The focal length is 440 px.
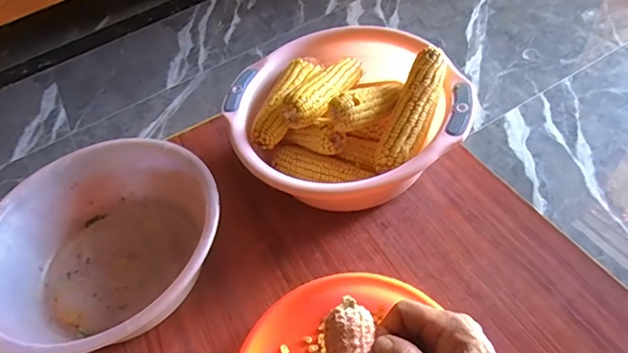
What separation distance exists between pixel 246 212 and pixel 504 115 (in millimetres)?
995

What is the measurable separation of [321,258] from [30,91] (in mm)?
1557

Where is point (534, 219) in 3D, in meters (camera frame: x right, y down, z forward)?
(0.260, 0.050, 0.523)

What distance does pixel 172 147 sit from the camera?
0.572 metres

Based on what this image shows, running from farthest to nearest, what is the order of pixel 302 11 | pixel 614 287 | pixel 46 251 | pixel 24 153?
pixel 302 11
pixel 24 153
pixel 46 251
pixel 614 287

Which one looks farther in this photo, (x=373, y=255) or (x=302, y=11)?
(x=302, y=11)

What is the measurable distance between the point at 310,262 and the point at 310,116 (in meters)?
0.178

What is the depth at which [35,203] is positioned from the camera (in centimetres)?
56.4

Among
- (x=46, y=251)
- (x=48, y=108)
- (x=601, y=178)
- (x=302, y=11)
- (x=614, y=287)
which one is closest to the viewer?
(x=614, y=287)

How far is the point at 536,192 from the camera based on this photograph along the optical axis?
1.120m

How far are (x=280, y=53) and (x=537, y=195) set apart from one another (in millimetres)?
812

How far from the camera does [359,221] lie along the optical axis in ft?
1.859

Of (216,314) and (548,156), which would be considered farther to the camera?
(548,156)

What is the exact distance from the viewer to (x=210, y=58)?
1.634 metres

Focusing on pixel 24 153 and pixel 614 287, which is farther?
pixel 24 153

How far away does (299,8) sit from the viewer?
71.70 inches

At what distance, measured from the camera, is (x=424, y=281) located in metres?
0.502

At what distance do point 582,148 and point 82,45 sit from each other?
1.838m

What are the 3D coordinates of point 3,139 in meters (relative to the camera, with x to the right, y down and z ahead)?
(-1.036, -0.124, 1.479)

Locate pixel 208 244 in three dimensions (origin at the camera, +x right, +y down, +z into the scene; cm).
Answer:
(-11.3, 7.3, 47.5)

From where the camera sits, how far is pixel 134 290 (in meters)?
0.539

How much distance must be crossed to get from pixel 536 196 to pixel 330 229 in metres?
0.771

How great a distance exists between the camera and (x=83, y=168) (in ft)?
1.953
